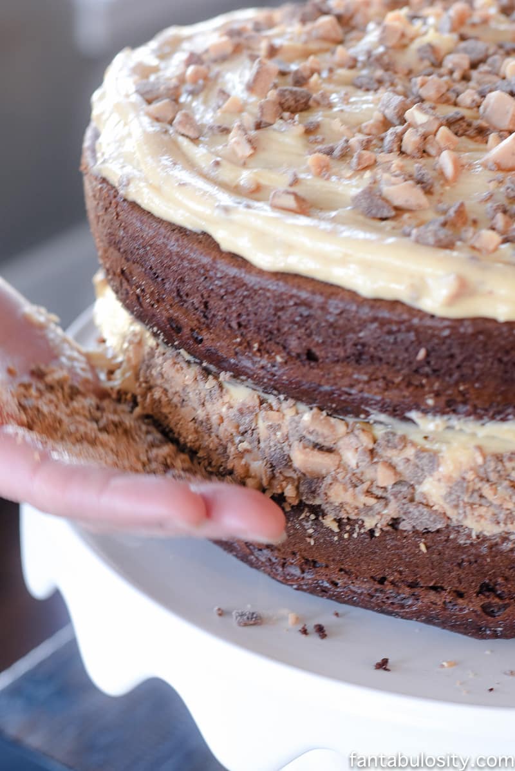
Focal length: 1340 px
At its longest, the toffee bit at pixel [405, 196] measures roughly 1.1 centimetres.
